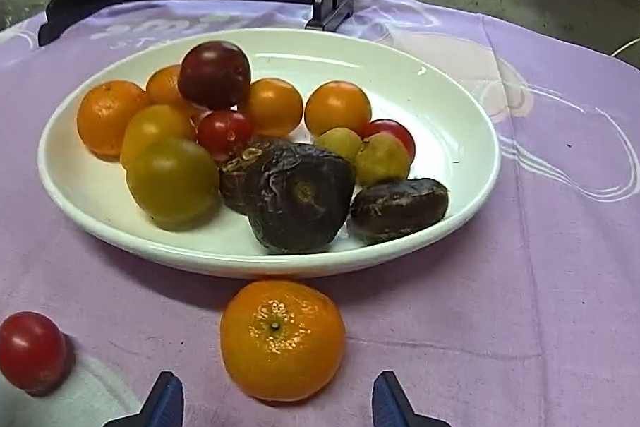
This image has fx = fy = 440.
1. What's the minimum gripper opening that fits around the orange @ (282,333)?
The orange @ (282,333): about 41 millimetres.
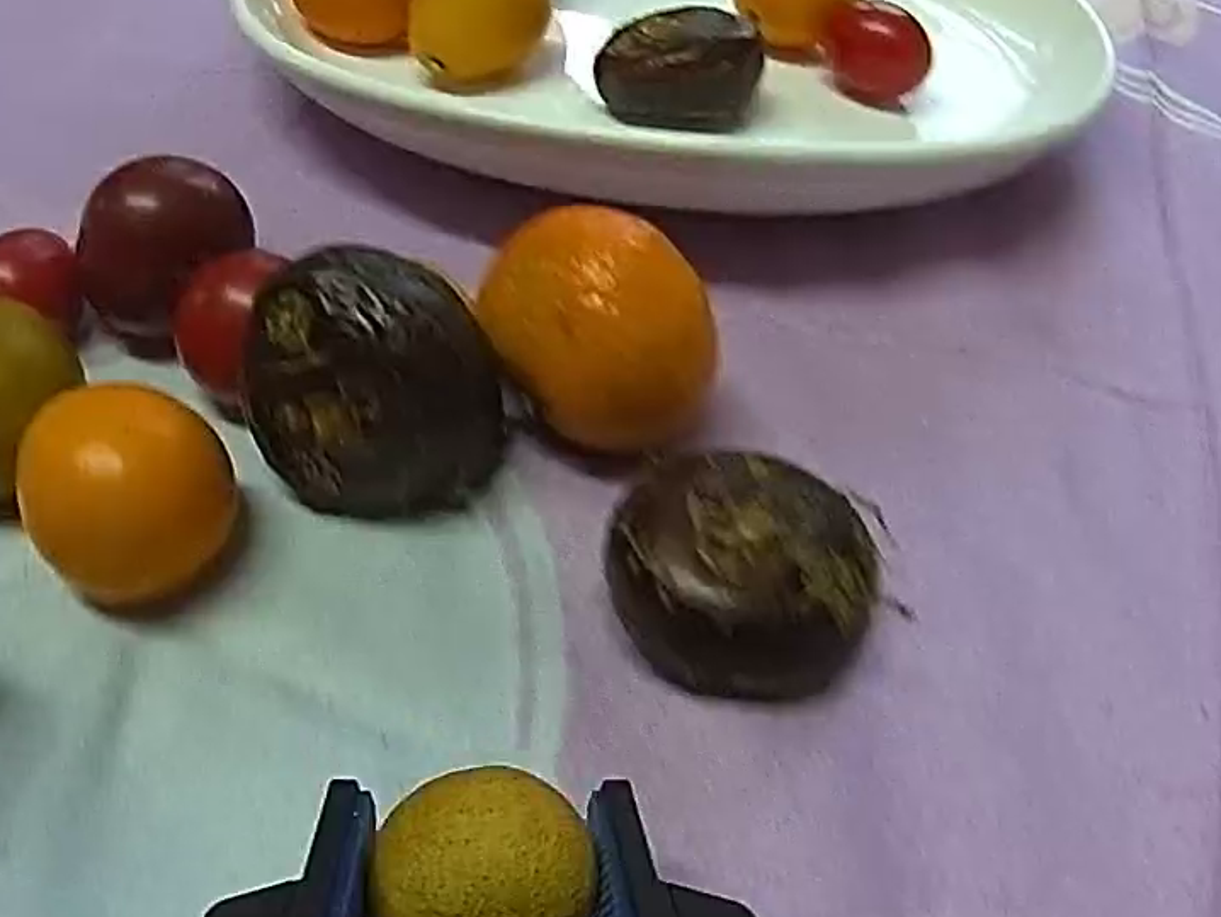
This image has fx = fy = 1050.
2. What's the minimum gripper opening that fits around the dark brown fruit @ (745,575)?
The dark brown fruit @ (745,575): about 41 millimetres.
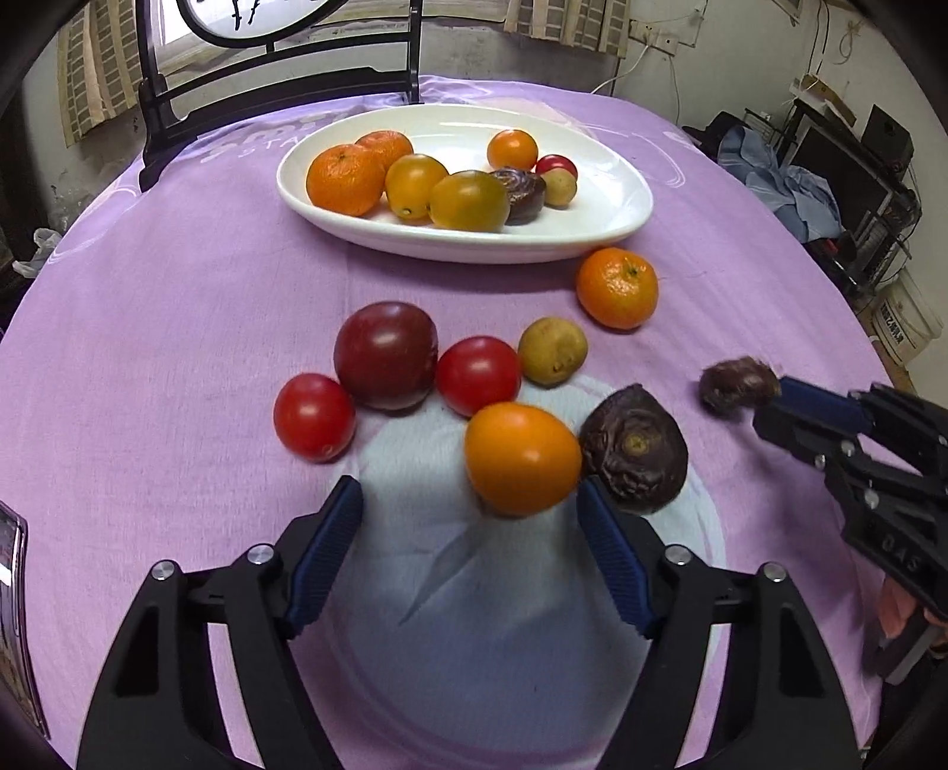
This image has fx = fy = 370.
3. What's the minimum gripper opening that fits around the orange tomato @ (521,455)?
The orange tomato @ (521,455): about 36 millimetres.
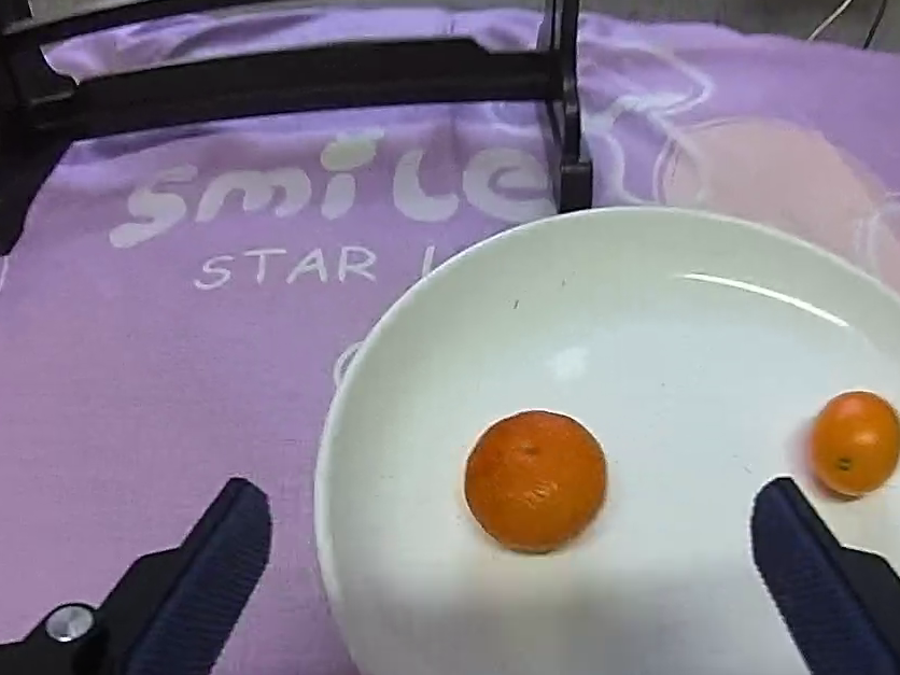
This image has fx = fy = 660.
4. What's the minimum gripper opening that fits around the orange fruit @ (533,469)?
The orange fruit @ (533,469): about 44 millimetres.
